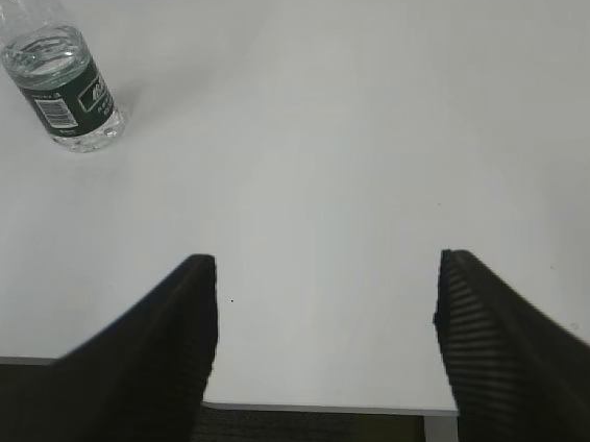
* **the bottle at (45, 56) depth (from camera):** 0.37 metres
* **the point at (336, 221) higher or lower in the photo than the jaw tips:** Higher
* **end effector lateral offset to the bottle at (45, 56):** Left 0.20 metres
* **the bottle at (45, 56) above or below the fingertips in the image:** Above
